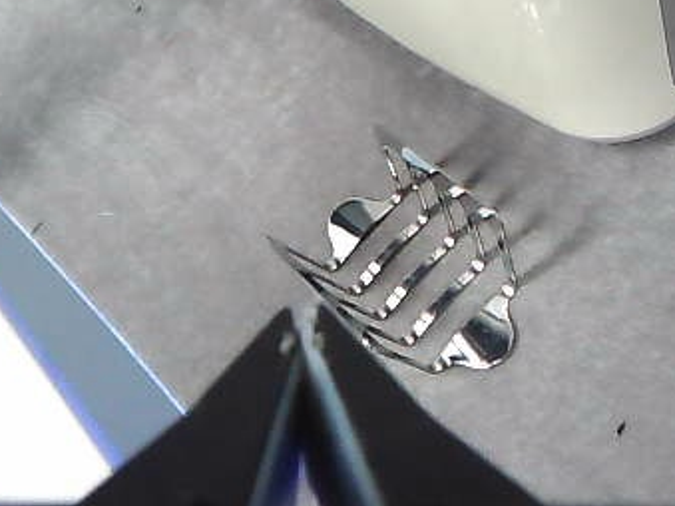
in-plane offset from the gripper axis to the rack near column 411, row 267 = right by 5.1 cm and down by 13.3 cm
